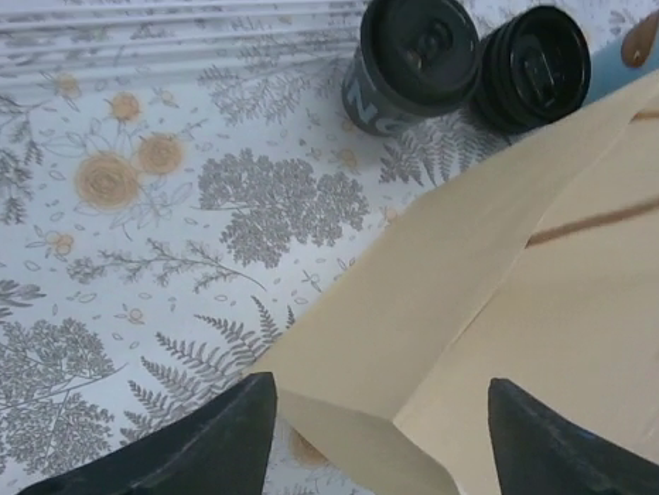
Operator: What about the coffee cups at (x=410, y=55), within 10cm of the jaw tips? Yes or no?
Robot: No.
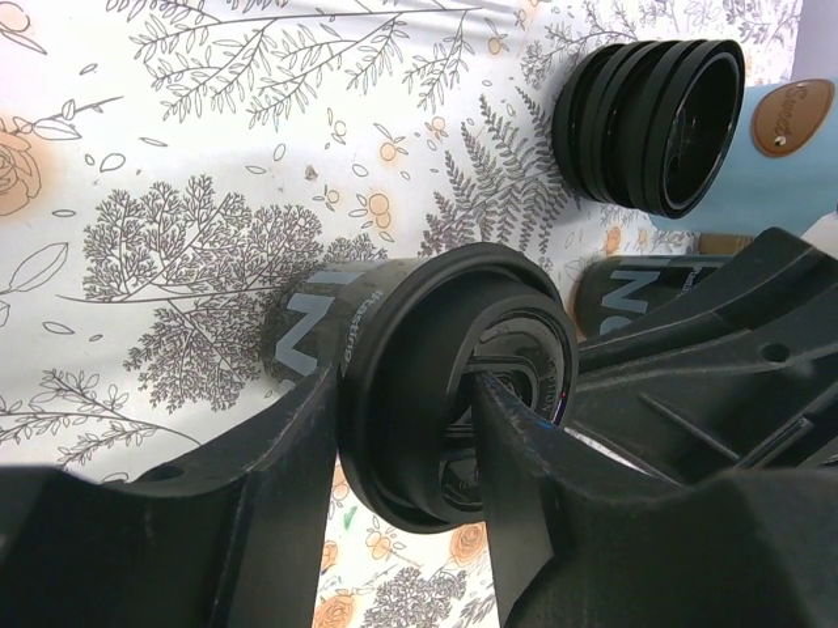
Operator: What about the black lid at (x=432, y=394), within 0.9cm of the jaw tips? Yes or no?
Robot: No.
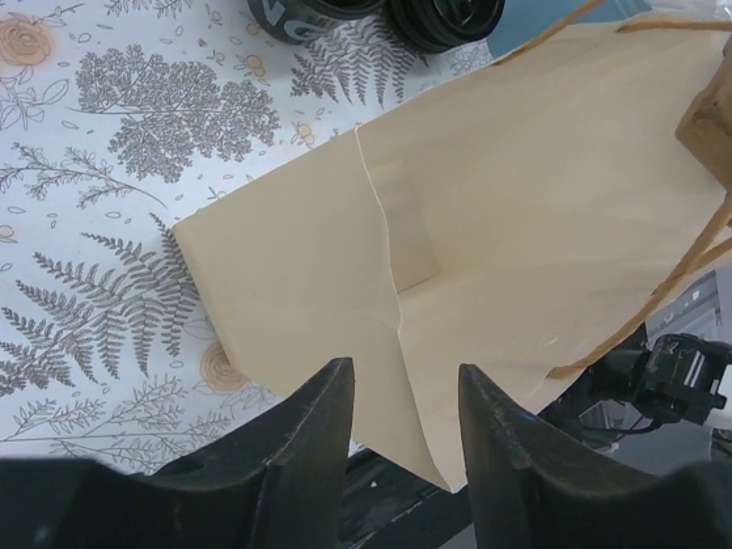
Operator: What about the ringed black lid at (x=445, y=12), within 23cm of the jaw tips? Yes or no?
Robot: No.
